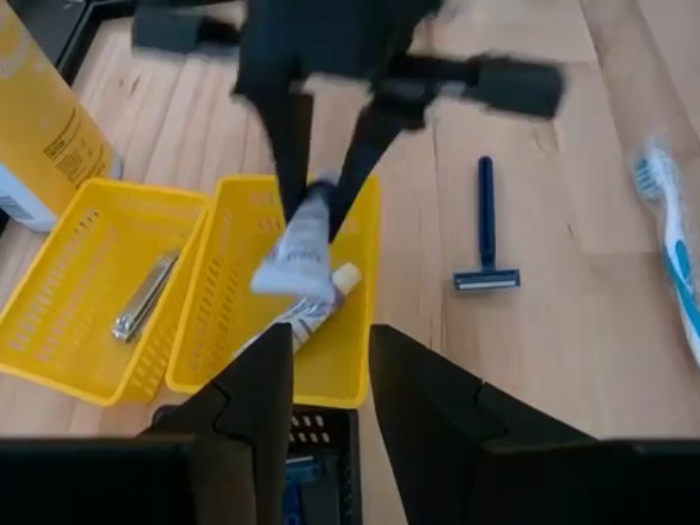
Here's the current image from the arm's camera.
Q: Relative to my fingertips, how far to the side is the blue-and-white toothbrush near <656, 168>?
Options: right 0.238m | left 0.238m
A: right 0.238m
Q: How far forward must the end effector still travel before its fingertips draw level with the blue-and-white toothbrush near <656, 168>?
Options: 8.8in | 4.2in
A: 8.8in
